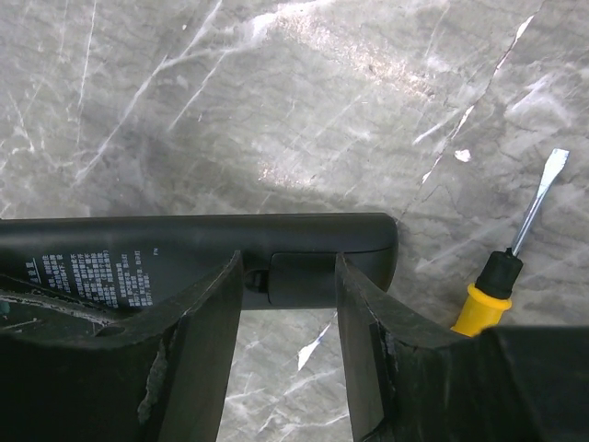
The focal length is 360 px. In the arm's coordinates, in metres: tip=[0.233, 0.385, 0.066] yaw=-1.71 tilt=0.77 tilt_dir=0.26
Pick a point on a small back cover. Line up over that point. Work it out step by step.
Small back cover: pixel (299, 276)
Going straight down, the gripper lands at: (293, 260)
Offset right in the picture ≈ 0.002 m
Offset up in the picture ≈ -0.008 m
Picture right, in the arm's axes = (cos(yaw), sin(yaw)) = (cos(-1.71), sin(-1.71)) = (-0.139, -0.990)
Picture up, in the arm's axes = (-sin(yaw), cos(yaw)) = (0.990, -0.139)
Move = offset right · picture right + offset up · picture up = 0.002 · (-0.139, -0.990) + (-0.008) · (0.990, -0.139) = (-0.008, -0.001) m
New position = tip + move = (0.233, 0.385) + (-0.008, -0.001) = (0.225, 0.384) m
Length of the move = √((-0.008)² + (-0.001)²) = 0.008 m
Lined up before moving (within 0.02 m)? 0.008 < 0.02, so yes
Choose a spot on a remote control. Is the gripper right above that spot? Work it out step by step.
Remote control: pixel (183, 245)
Going straight down, the gripper lands at: (293, 260)
Offset right in the picture ≈ -0.039 m
Offset up in the picture ≈ 0.008 m
Picture right, in the arm's axes = (cos(yaw), sin(yaw)) = (cos(-1.71), sin(-1.71)) = (-0.139, -0.990)
Picture up, in the arm's axes = (-sin(yaw), cos(yaw)) = (0.990, -0.139)
Move = offset right · picture right + offset up · picture up = -0.039 · (-0.139, -0.990) + 0.008 · (0.990, -0.139) = (0.013, 0.037) m
New position = tip + move = (0.233, 0.385) + (0.013, 0.037) = (0.246, 0.422) m
Length of the move = √(0.013² + 0.037²) = 0.039 m
Lined up (within 0.02 m)? 0.039 ≥ 0.02, so no
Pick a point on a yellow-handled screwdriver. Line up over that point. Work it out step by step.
Yellow-handled screwdriver: pixel (497, 286)
Going straight down, the gripper lands at: (293, 260)
Offset right in the picture ≈ 0.083 m
Offset up in the picture ≈ -0.013 m
Picture right, in the arm's axes = (cos(yaw), sin(yaw)) = (cos(-1.71), sin(-1.71)) = (-0.139, -0.990)
Picture up, in the arm's axes = (-sin(yaw), cos(yaw)) = (0.990, -0.139)
Move = offset right · picture right + offset up · picture up = 0.083 · (-0.139, -0.990) + (-0.013) · (0.990, -0.139) = (-0.024, -0.080) m
New position = tip + move = (0.233, 0.385) + (-0.024, -0.080) = (0.209, 0.305) m
Length of the move = √((-0.024)² + (-0.080)²) = 0.084 m
Lined up before moving (within 0.02 m)? 0.084 ≥ 0.02, so no
